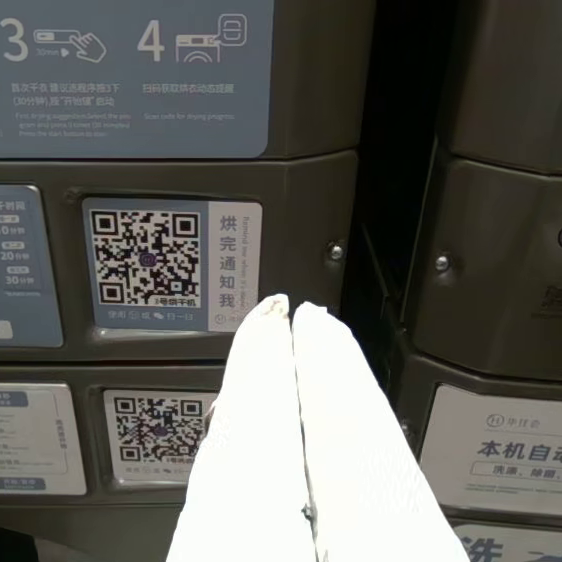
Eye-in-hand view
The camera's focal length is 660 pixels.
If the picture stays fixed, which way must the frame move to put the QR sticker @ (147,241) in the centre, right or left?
Left

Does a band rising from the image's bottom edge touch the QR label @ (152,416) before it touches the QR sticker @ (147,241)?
Yes

